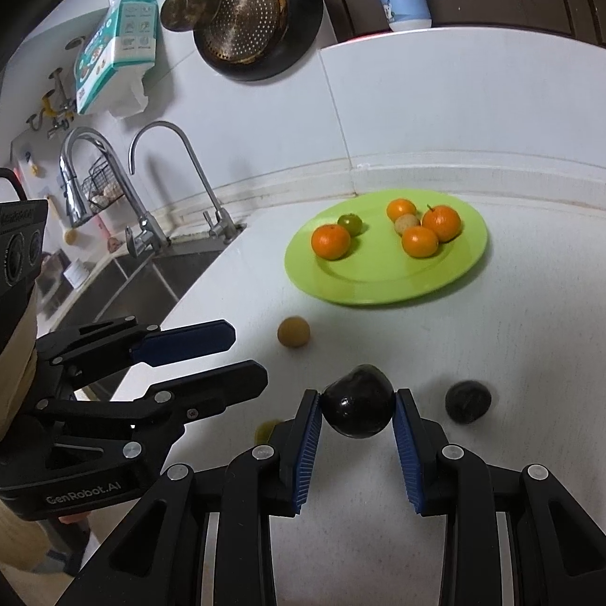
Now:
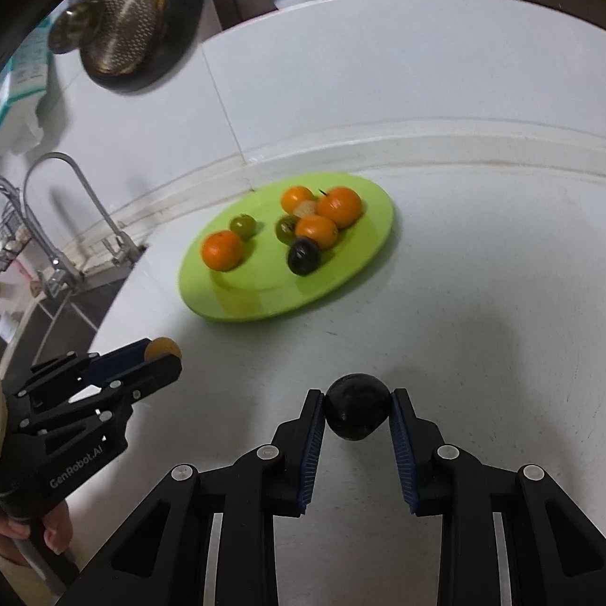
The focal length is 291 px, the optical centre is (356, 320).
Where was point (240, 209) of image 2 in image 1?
[347, 209]
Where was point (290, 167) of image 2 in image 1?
[394, 179]
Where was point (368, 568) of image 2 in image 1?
[421, 532]
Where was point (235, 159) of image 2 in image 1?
[342, 162]
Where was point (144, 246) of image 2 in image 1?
[241, 226]
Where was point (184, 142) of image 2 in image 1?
[295, 138]
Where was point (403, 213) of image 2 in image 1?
[494, 238]
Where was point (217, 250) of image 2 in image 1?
[327, 240]
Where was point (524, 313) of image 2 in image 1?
[586, 339]
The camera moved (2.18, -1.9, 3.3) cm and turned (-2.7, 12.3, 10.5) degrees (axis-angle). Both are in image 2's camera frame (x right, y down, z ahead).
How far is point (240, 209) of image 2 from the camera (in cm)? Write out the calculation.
In image 1: (347, 209)
Lens distortion: too large to triangulate
Estimated depth ≈ 31.1 cm
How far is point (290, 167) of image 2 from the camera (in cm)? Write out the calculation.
In image 1: (394, 179)
Lens distortion: too large to triangulate
Estimated depth ≈ 34.8 cm
